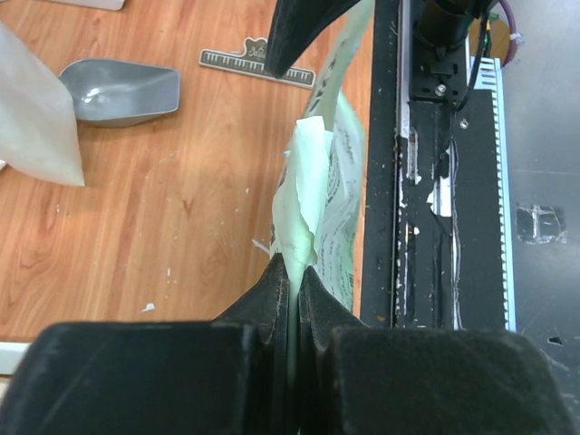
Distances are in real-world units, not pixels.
The straight-line distance between point (x=50, y=259) and point (x=36, y=112) is 7 inches.
Comparing point (x=125, y=205) with point (x=311, y=181), the object at greater depth is point (x=125, y=205).
Measured in 3D, the distance from point (x=311, y=181) to point (x=383, y=273) is 13 inches.
The actual distance between point (x=165, y=152) and point (x=24, y=197) is close to 7 inches.
Seen from the camera, of point (x=36, y=112) and point (x=24, y=197) the further one is point (x=24, y=197).
The distance between the camera and point (x=50, y=259) comes out to 15 inches.
Point (x=165, y=152) is at a depth of 17 inches.
